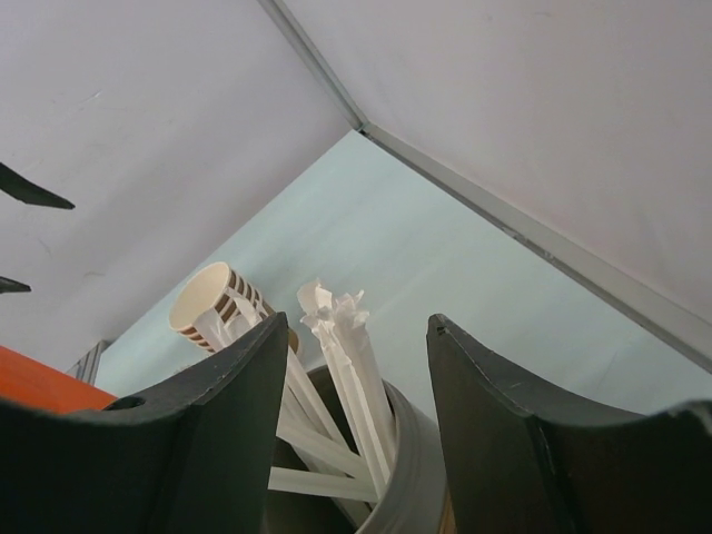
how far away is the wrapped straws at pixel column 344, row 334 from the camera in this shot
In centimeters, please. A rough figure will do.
About 18 cm.
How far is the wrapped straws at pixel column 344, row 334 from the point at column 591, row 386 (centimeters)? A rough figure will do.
About 23 cm.
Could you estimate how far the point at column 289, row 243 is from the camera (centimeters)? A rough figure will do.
About 72 cm.
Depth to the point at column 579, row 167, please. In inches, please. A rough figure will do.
About 12 in.
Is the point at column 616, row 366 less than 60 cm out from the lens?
Yes.
